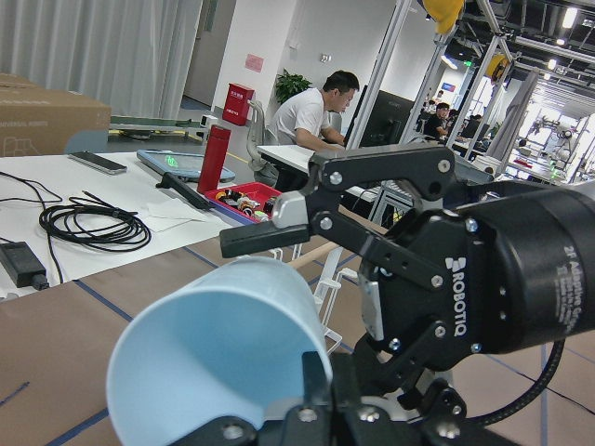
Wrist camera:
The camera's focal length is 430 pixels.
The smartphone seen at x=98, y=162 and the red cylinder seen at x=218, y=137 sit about 15.4 inches from each other.
